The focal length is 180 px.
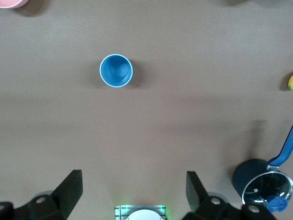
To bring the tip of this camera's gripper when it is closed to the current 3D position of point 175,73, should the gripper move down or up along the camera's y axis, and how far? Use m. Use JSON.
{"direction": "up", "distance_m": 0.172}

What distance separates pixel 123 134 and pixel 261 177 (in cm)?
47.2

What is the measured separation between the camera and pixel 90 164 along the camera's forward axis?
0.620m

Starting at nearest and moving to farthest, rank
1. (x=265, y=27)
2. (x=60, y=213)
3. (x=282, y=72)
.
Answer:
(x=60, y=213), (x=265, y=27), (x=282, y=72)

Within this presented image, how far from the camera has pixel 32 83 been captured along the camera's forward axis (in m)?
0.530

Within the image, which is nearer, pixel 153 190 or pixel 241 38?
pixel 241 38

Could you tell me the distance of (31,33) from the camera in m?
0.489

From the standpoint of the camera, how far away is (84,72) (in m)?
0.525

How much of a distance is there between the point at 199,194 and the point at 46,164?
2.120 feet

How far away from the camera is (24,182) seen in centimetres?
63.3

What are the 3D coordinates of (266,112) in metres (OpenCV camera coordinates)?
(0.394, 0.006, 0.583)

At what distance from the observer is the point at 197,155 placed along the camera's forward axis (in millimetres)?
624

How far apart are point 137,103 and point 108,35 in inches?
8.46

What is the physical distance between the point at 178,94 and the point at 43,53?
1.367 ft

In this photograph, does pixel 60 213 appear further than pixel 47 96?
No

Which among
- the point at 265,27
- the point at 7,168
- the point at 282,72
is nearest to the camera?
the point at 265,27

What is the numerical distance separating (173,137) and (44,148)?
1.441 feet

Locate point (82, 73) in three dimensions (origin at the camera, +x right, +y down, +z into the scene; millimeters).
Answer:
(-194, -111, 526)

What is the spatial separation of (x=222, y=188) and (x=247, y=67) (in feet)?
1.476

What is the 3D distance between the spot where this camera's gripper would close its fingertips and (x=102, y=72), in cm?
31.8

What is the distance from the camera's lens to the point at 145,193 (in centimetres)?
66.6

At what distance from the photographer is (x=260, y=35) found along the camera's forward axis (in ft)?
1.678

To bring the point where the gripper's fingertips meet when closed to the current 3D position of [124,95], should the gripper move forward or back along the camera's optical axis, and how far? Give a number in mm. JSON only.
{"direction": "forward", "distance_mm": 387}

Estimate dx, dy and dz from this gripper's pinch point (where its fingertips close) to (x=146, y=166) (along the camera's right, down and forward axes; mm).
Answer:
(7, 139, 467)

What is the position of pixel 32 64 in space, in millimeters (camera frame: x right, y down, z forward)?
(-337, -137, 513)

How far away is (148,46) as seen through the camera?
1.673 ft

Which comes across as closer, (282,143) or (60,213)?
(60,213)
